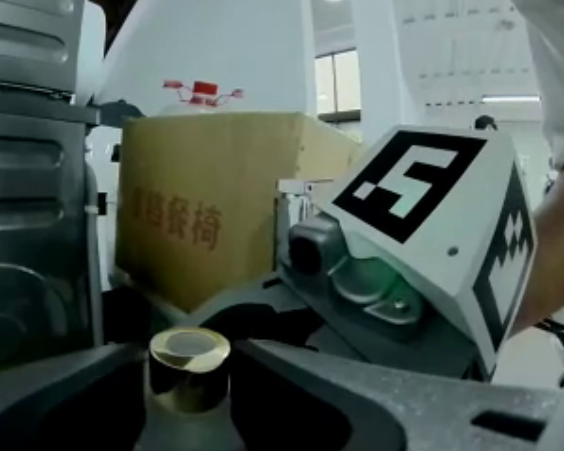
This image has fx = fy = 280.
depth at the cardboard box at (217,217) ... 52.0 cm
foreground pick, the spot at (432,31) vs the spot at (304,34) ... the spot at (304,34)
depth of the spot at (200,4) ... 111.9 cm
camera range to the spot at (327,233) ... 13.0 cm
the spot at (65,283) depth estimate ... 34.7 cm
est. distance the spot at (451,117) to the cardboard box at (217,217) ... 611.5 cm
